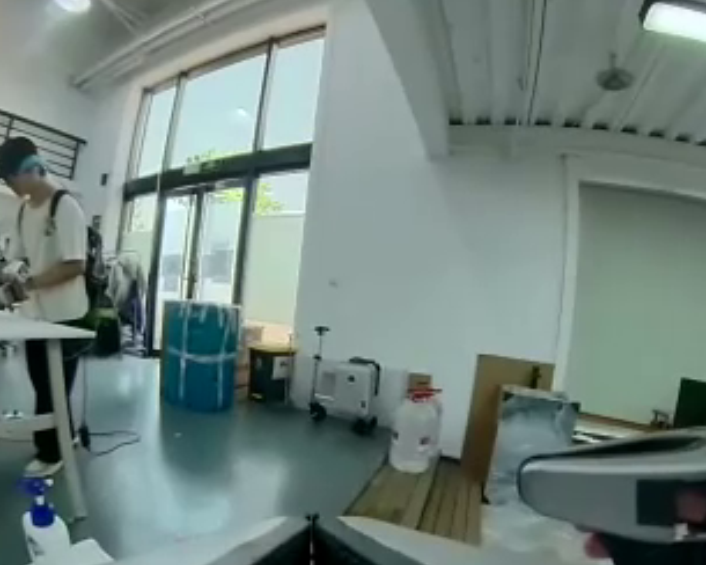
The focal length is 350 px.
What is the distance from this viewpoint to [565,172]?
8.846 ft

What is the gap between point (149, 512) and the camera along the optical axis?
1058mm

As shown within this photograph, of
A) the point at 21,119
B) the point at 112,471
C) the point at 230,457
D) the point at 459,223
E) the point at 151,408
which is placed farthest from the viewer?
the point at 21,119

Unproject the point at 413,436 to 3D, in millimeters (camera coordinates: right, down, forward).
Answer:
(398, 953, 2061)

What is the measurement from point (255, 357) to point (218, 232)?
1810 millimetres

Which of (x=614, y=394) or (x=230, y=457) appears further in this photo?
(x=614, y=394)

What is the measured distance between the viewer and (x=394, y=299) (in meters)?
2.973

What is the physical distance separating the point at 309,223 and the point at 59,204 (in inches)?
89.37

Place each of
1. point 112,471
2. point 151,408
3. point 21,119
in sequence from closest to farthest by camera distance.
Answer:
point 112,471 → point 151,408 → point 21,119

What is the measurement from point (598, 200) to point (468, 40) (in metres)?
1.641

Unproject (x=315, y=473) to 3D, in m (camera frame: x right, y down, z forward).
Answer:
(-0.186, 1.052, 1.737)

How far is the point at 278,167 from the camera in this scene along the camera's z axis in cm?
382.3

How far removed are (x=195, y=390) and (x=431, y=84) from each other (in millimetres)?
2675

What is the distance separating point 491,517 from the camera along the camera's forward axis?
181.3cm

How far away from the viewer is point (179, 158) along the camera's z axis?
4431mm

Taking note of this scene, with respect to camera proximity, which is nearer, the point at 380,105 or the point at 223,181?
the point at 380,105

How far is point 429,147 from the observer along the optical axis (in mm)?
2855

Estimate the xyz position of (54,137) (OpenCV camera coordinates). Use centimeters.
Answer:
(-464.8, -256.8, 438.2)

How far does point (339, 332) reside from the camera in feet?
10.105

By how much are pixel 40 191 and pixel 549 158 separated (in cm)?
338.0

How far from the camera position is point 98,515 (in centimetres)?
94.1

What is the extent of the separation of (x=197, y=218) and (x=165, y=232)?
2.044 feet

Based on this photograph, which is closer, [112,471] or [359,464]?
[112,471]
